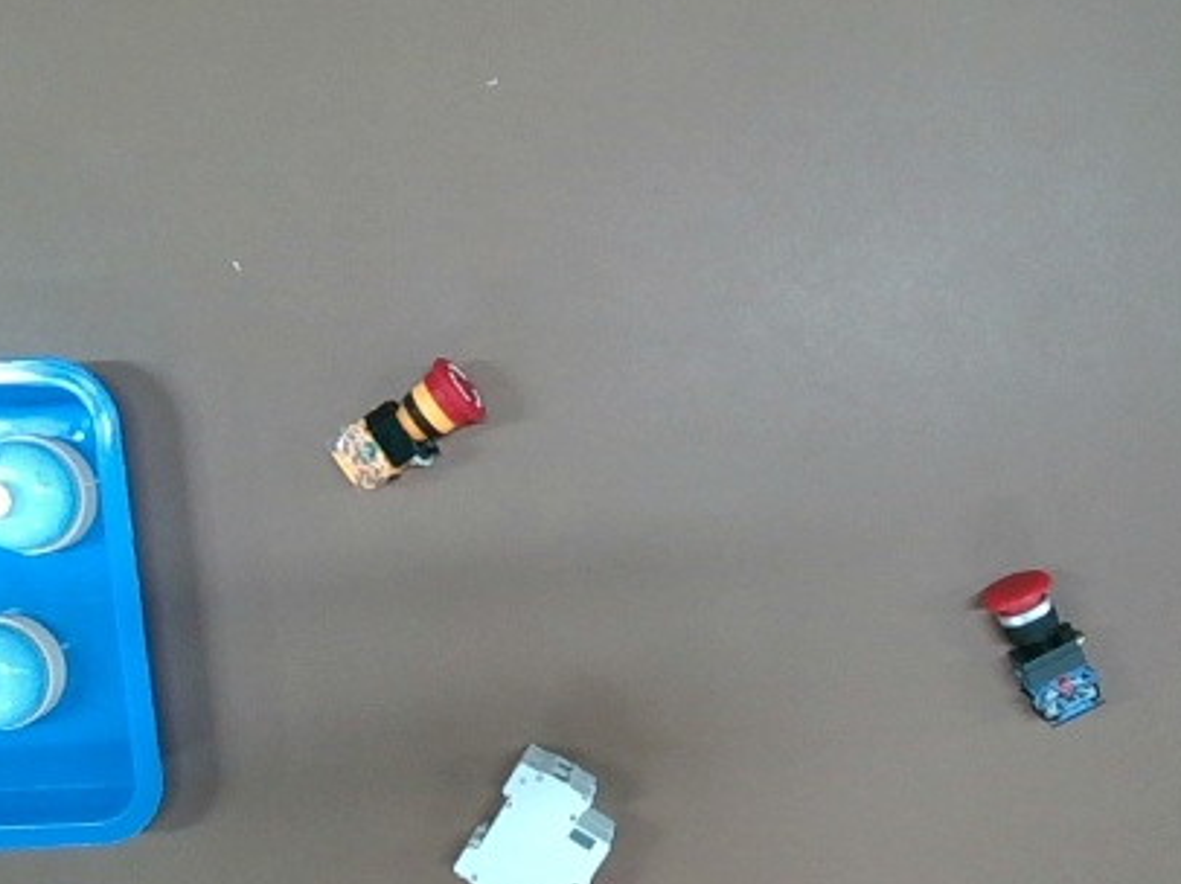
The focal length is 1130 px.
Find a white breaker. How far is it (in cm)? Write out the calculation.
Position in the image: (548, 841)
Opposite edges: (501, 811), (595, 870)
Size in pixels = sqrt((595 - 501)^2 + (870 - 811)^2) = 111 px
Real size ≈ 5.9 cm
Distance from the camera = focal length * real size / size in pixels = 1130 * 5.9 / 111 = 60.1 cm
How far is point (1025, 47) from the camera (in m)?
0.574
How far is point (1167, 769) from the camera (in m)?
0.627
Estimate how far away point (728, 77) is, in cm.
57.9
